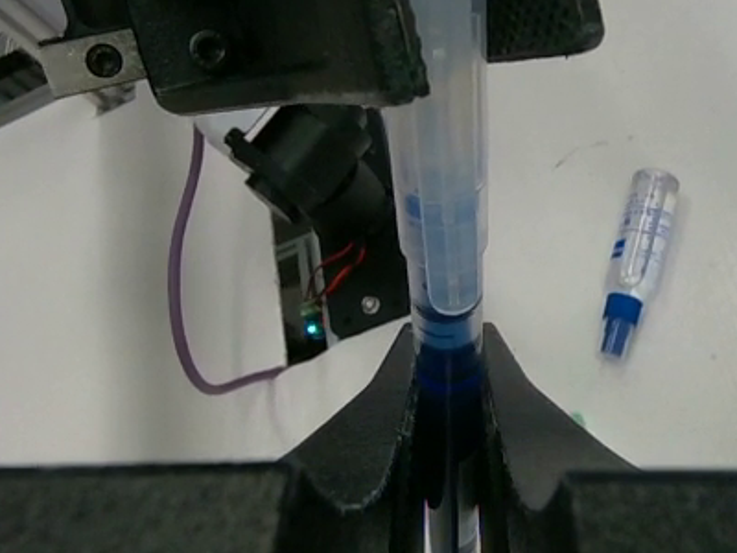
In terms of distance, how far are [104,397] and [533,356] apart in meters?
0.36

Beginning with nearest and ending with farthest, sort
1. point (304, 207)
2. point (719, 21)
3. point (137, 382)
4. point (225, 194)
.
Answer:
point (304, 207)
point (719, 21)
point (137, 382)
point (225, 194)

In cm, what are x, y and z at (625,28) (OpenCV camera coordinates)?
(20.5, -19.8, 54.8)

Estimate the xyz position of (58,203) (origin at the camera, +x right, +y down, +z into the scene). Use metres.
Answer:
(-0.309, -0.075, 0.766)

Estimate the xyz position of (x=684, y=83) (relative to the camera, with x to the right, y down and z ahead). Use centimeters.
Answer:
(23.4, -14.3, 50.6)

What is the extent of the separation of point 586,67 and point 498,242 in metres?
0.16

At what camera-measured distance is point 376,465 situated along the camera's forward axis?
8.0 cm

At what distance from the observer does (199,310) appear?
2.046 feet

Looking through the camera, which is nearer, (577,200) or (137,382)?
(577,200)

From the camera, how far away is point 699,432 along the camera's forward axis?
41.3 centimetres

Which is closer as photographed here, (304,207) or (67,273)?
(304,207)

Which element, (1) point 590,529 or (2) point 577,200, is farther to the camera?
(2) point 577,200

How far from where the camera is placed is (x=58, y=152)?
802 millimetres

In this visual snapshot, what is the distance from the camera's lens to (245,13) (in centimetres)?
11.6

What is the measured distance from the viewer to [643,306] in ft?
1.50

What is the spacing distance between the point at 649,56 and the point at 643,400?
26.9 cm

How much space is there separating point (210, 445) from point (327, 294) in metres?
0.14

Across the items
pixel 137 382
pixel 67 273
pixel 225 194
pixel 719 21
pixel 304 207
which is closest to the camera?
pixel 304 207

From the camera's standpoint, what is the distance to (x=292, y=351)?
56.5 centimetres

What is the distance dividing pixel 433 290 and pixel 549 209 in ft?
1.45

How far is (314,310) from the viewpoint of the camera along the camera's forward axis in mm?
568

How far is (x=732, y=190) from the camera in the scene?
45.9cm

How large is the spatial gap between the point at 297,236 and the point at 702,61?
0.35 metres
